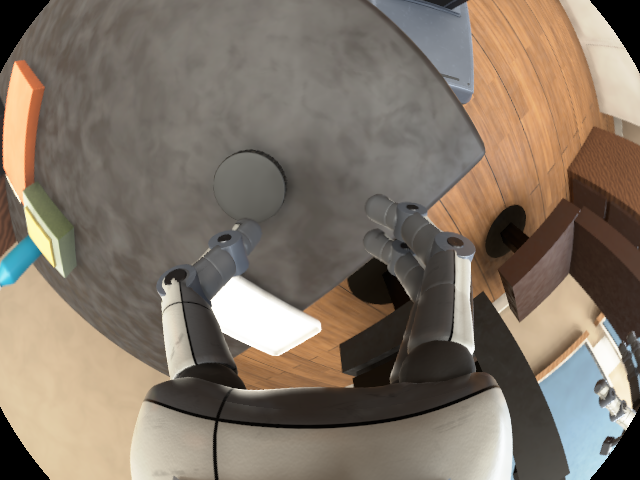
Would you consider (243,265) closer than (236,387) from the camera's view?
No

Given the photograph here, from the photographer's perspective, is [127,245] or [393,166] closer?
[393,166]

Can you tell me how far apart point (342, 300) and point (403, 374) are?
4.661 ft

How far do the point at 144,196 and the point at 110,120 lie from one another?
106 millimetres

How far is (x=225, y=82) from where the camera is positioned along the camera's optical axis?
0.140 meters

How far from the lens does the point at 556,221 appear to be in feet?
2.075

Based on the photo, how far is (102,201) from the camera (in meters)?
0.184

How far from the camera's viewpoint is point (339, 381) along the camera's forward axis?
2.215 m

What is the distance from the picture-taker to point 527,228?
114.8 cm

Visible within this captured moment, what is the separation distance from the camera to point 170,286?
0.070 m

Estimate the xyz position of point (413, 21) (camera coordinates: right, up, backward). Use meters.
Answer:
(0.306, 0.716, -0.403)

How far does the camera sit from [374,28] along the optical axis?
4.61 inches

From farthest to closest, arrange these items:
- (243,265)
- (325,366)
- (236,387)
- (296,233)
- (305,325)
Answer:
(325,366)
(305,325)
(296,233)
(243,265)
(236,387)

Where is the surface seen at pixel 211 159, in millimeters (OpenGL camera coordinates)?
(-101, 75, -176)

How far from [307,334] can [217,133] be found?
0.286 m

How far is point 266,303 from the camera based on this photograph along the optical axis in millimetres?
274

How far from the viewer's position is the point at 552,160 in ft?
2.772

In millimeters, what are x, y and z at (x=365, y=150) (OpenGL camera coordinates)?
(40, 79, -179)

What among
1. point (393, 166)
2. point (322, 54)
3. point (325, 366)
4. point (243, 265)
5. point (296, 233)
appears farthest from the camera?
point (325, 366)

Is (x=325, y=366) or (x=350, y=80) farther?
(x=325, y=366)

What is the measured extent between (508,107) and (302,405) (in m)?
1.477

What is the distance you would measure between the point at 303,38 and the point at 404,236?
0.174 metres

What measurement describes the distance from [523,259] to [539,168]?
795mm
